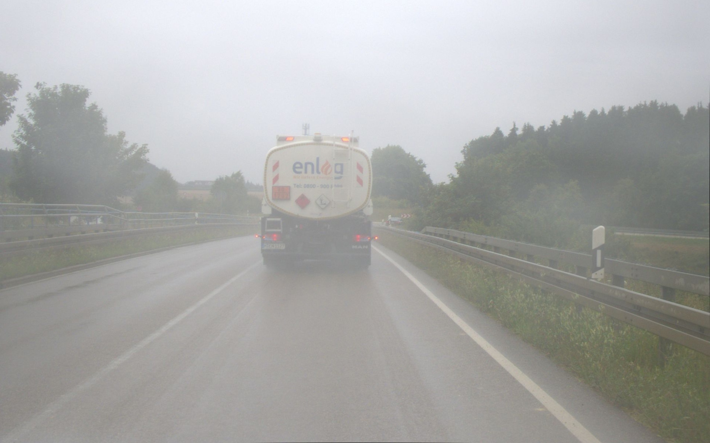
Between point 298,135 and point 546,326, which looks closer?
point 546,326

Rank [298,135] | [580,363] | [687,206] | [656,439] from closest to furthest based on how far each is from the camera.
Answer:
[656,439]
[580,363]
[687,206]
[298,135]

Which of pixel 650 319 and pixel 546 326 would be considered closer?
pixel 650 319

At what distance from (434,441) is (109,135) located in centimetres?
5450

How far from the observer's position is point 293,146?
27.5 meters

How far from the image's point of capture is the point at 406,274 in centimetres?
2737

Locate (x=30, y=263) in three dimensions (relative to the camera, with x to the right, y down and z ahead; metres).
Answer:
(-6.45, 0.91, 25.40)

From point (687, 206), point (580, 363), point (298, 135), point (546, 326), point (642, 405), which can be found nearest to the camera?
point (642, 405)

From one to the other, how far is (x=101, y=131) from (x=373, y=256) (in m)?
36.0

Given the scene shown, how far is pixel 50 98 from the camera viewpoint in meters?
60.6

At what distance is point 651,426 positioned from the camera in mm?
8523

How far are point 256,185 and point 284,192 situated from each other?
0.62 m

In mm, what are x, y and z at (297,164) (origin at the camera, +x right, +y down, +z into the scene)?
(-1181, -1119, 27373)

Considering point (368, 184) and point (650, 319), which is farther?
point (368, 184)

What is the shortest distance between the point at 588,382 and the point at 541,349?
2324mm

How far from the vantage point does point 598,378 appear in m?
10.6

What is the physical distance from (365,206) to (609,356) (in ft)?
56.3

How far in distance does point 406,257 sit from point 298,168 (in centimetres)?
301

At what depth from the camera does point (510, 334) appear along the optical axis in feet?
47.9

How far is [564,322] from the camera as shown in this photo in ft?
44.8

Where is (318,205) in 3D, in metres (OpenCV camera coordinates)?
(-0.74, -0.25, 27.33)

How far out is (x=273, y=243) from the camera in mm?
27111

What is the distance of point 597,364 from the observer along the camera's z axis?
11015 millimetres
